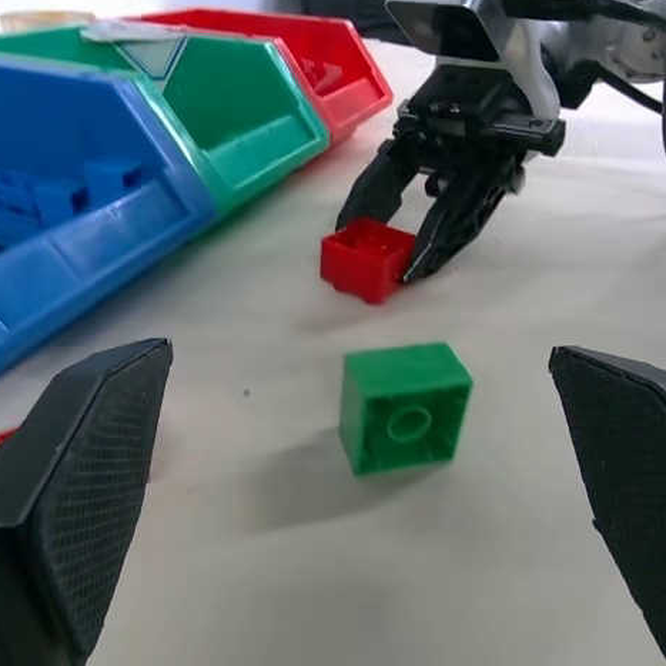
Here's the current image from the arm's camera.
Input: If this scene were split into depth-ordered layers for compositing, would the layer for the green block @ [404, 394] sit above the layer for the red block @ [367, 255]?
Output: yes
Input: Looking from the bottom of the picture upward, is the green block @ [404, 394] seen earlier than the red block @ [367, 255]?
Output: yes
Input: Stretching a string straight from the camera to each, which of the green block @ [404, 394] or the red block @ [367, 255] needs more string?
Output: the red block
